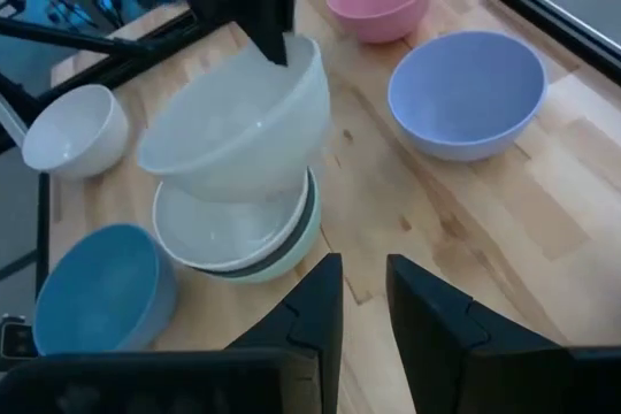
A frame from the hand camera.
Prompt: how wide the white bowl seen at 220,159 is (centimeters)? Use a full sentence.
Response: The white bowl seen at 220,159 is roughly 12.5 centimeters across.

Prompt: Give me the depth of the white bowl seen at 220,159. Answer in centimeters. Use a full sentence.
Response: Relative to the camera, the white bowl seen at 220,159 sits at a depth of 22.2 centimeters.

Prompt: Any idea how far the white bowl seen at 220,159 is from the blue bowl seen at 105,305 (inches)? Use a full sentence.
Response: The blue bowl seen at 105,305 lies at a distance from the white bowl seen at 220,159 of about 12.7 inches.

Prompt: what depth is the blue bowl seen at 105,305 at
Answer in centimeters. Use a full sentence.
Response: Relative to the camera, the blue bowl seen at 105,305 sits at a depth of 43.1 centimeters.

